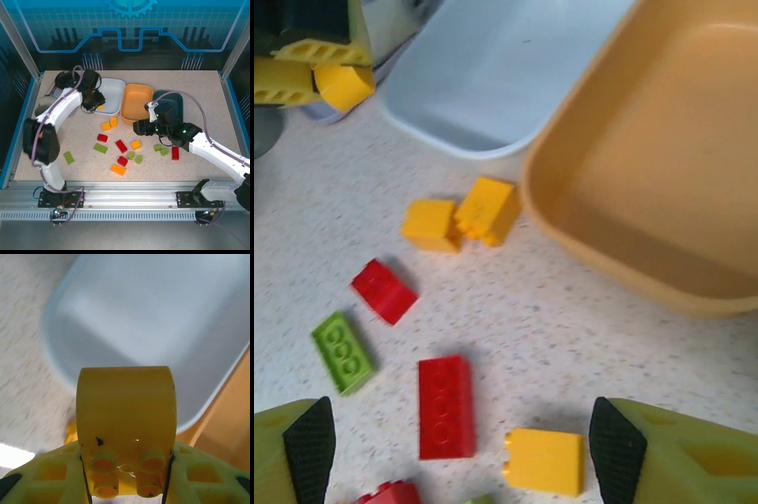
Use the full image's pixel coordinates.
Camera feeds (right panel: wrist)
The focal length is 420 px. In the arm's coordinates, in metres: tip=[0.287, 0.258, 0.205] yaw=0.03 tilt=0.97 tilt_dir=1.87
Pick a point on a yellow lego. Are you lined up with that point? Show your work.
Yellow lego: at (544, 461)
Going straight down, the gripper lands at: (569, 448)
Error right in the picture ≈ -0.014 m
Error up in the picture ≈ -0.007 m
Picture right, in the arm's axes = (cos(yaw), sin(yaw)) = (cos(0.03), sin(0.03)) = (1.000, 0.030)
Picture up, in the arm's axes = (-sin(yaw), cos(yaw)) = (-0.030, 1.000)
Move = error right × picture right + error up × picture up = -0.014 × (1.000, 0.030) + (-0.007) × (-0.030, 1.000) = (-0.014, -0.007) m
Target = tip + move = (0.287, 0.258) + (-0.014, -0.007) = (0.273, 0.251) m
Distance to move = √((-0.014)² + (-0.007)²) = 0.016 m
Lined up (within 0.02 m)? 0.016 < 0.02, so yes
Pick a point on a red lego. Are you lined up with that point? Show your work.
Red lego: at (445, 406)
Going straight down, the gripper lands at: (569, 448)
Error right in the picture ≈ -0.077 m
Error up in the picture ≈ 0.027 m
Picture right, in the arm's axes = (cos(yaw), sin(yaw)) = (cos(0.03), sin(0.03)) = (1.000, 0.030)
Picture up, in the arm's axes = (-sin(yaw), cos(yaw)) = (-0.030, 1.000)
Move = error right × picture right + error up × picture up = -0.077 × (1.000, 0.030) + 0.027 × (-0.030, 1.000) = (-0.078, 0.025) m
Target = tip + move = (0.287, 0.258) + (-0.078, 0.025) = (0.209, 0.283) m
Distance to move = √((-0.078)² + 0.025²) = 0.082 m
Lined up (within 0.02 m)? 0.082 ≥ 0.02, so no
